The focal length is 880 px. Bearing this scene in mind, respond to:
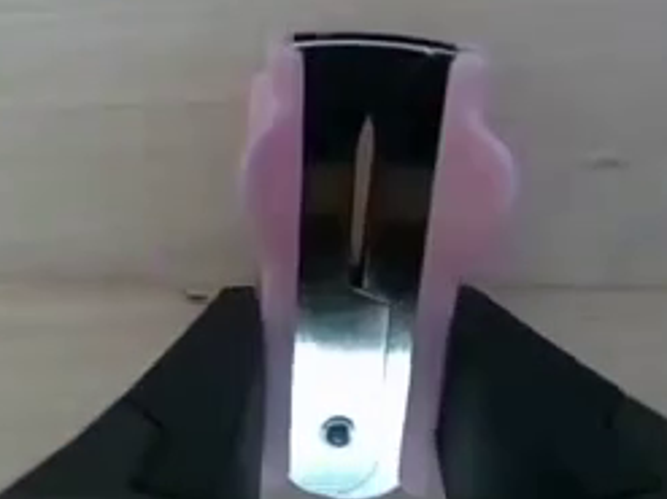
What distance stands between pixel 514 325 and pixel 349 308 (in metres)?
0.018

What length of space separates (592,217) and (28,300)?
2.85 inches

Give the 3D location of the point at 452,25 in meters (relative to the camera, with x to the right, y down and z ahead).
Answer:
(0.015, -0.028, 0.108)

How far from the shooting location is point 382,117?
94mm

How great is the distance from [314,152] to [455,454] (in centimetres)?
3.5

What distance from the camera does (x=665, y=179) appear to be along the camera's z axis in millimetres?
111

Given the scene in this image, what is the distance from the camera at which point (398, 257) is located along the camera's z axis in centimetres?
9.8

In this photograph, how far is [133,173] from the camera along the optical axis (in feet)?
0.361

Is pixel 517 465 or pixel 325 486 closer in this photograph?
pixel 517 465

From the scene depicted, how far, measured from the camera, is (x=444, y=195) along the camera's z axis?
0.317 feet

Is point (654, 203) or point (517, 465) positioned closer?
point (517, 465)

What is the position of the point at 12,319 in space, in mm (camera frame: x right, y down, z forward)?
(-42, 9, 112)

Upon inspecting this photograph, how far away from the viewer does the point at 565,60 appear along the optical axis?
109 mm

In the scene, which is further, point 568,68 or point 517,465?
point 568,68

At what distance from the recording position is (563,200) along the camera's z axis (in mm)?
111

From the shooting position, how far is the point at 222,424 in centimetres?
7.1

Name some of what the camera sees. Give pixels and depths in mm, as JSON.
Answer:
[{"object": "pink staple remover", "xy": [371, 246], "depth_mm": 97}]
